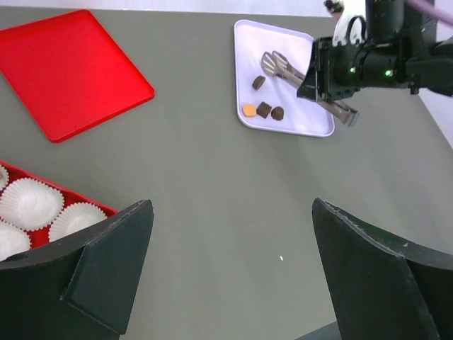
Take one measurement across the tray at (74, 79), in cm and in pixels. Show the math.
Real size: about 20.7 cm
Edge pixels: (23, 102), (112, 39)
Size in the image = sqrt((112 - 23)^2 + (102 - 39)^2) = 109 px
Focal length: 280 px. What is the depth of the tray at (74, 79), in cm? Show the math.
Depth = focal length * real size / size in the image = 280 * 20.7 / 109 = 53.2 cm
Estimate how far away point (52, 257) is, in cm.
7.3
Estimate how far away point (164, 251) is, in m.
0.421
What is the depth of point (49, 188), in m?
0.387
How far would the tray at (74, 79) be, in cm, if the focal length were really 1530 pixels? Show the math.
Depth = focal length * real size / size in the image = 1530 * 20.7 / 109 = 290.6 cm
